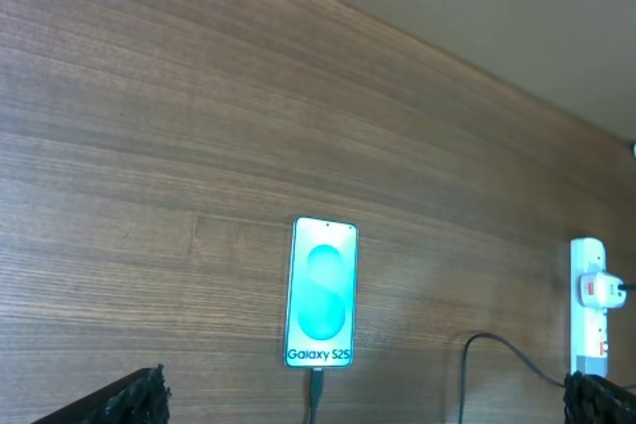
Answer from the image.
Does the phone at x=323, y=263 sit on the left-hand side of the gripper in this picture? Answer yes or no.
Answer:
yes
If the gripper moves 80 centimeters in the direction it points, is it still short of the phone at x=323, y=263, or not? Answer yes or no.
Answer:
no
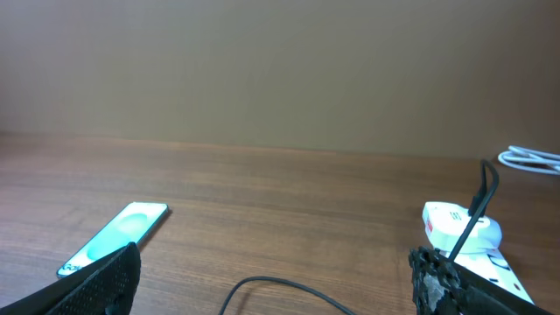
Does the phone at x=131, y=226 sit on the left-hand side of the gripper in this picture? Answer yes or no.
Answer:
yes
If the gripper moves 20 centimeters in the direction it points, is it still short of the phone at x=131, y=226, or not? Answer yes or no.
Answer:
yes
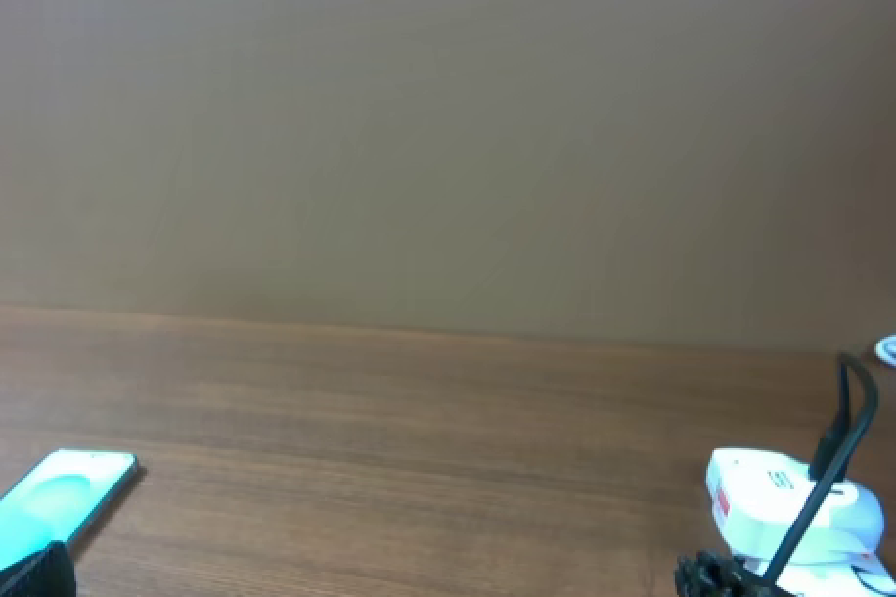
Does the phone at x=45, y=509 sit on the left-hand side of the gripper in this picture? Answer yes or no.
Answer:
yes
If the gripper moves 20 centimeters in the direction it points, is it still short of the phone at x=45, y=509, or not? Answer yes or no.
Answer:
yes
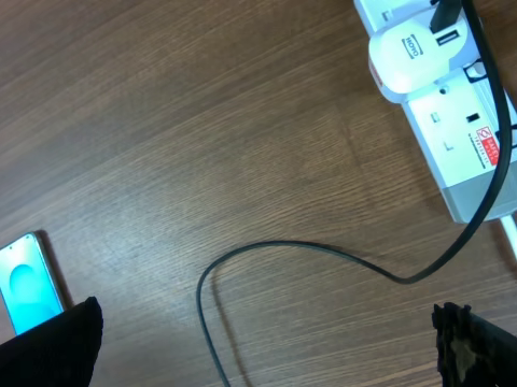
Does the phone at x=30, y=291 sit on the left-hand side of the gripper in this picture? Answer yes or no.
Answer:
yes
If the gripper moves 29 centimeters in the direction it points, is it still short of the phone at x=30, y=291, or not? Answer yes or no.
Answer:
no
